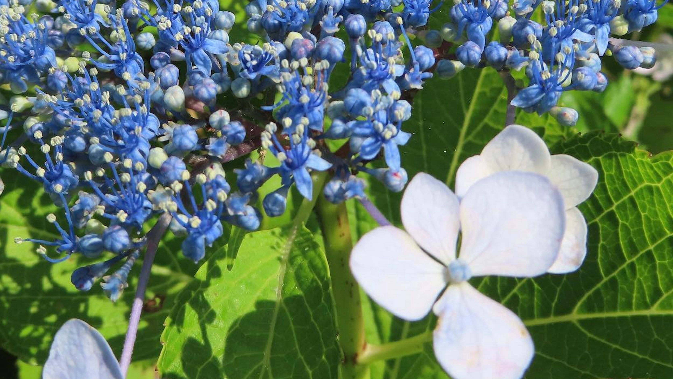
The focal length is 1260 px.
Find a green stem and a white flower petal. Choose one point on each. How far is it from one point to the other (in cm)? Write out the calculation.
Green stem: at (395, 348), depth ~ 18.9 cm
White flower petal: at (480, 341), depth ~ 16.3 cm
Offset in the image plane ~ 1.1 cm
Depth offset = 18.9 - 16.3 = 2.6 cm
Distance = sqrt(offset in the image plane**2 + depth offset**2) = sqrt(1.1**2 + 2.6**2) = 2.8 cm
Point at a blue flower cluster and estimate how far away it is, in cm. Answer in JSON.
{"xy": [282, 22], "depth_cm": 18.3}
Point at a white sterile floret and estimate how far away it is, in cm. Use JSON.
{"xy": [446, 270], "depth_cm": 17.0}
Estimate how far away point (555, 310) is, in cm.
20.3
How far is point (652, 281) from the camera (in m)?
0.194
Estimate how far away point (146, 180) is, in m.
0.174
